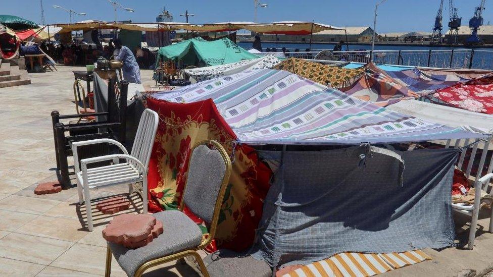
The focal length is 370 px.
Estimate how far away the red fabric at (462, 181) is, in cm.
462.5
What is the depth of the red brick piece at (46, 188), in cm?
477.7
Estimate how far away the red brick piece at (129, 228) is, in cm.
255.3
